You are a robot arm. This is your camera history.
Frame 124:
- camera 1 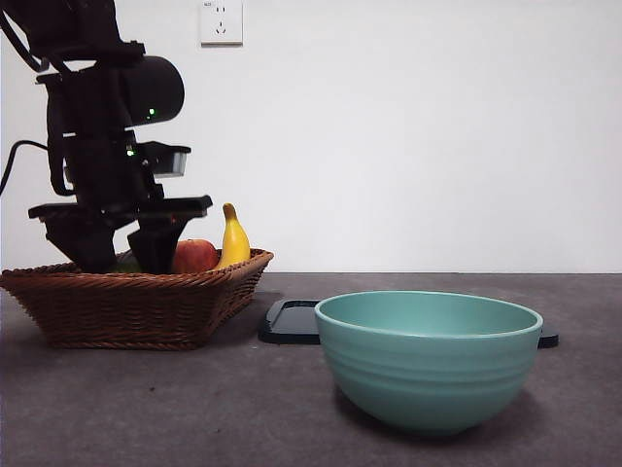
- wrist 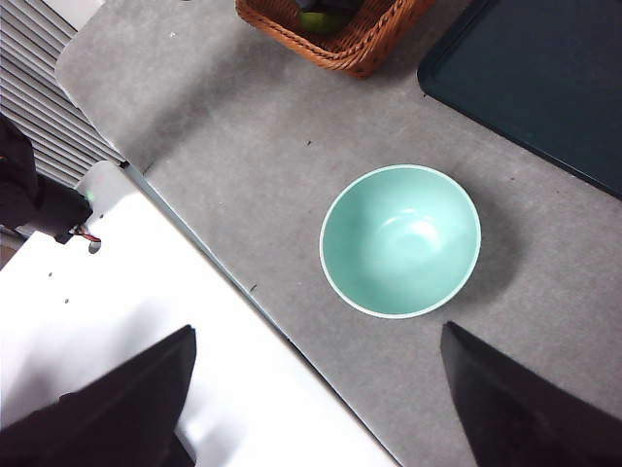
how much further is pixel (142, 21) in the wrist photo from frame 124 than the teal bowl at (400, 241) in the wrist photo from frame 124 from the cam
approximately 0.265 m
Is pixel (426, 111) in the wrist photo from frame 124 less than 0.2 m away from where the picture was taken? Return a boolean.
false
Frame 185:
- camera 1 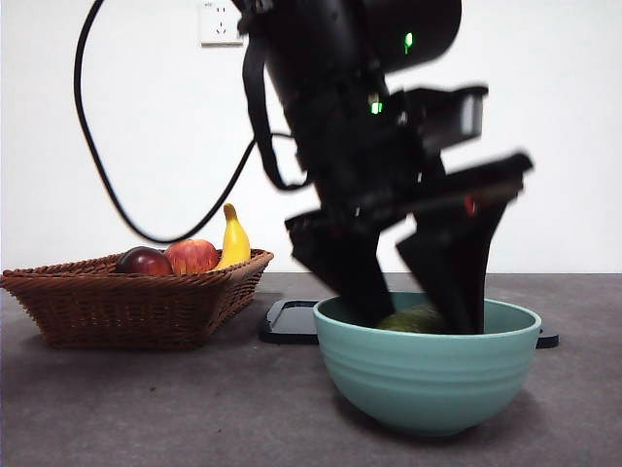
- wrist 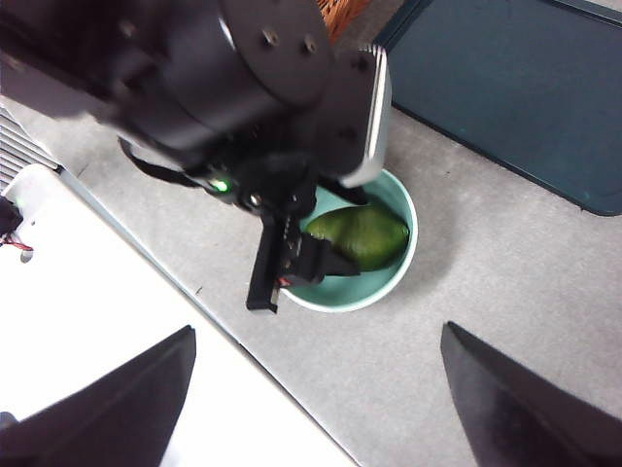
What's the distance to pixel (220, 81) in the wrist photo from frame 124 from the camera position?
approximately 0.535 m
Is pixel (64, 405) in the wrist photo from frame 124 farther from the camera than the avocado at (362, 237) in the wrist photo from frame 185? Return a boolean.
false
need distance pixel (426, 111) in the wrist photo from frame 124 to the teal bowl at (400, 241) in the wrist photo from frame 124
approximately 0.131 m
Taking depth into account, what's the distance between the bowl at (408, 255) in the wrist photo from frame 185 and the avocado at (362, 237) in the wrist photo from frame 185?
approximately 0.037 m
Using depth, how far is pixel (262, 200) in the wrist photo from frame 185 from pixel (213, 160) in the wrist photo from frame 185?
approximately 0.034 m
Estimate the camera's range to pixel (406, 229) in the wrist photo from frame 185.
approximately 0.331 m
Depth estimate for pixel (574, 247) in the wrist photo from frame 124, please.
approximately 0.327 m
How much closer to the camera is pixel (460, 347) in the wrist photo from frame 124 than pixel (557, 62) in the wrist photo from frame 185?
0.267 m
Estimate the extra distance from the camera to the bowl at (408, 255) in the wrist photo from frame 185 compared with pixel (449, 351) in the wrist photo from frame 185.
approximately 0.194 m
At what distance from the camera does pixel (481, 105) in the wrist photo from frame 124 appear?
approximately 0.390 m
